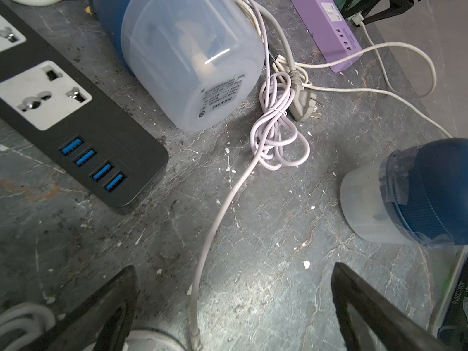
An arrow drawn on the photo from the purple power strip located at (326, 23) to the black power strip located at (68, 118) points which way horizontally, right or left?
Answer: left
If you widened the canvas to add room next to the purple power strip located at (326, 23) on the side away from the black power strip located at (68, 118), which edge would you extend, left or right?
Answer: right
With view-space z negative in front of the camera, would the black power strip located at (68, 118) or the purple power strip located at (326, 23) have a z of smaller magnitude? Answer the purple power strip located at (326, 23) or the black power strip located at (68, 118).
Answer: the black power strip
For a loop over y counting down from height-1 in top-left-origin pixel coordinates, which is reached first, the purple power strip located at (326, 23) or the black power strip located at (68, 118)?
Answer: the black power strip
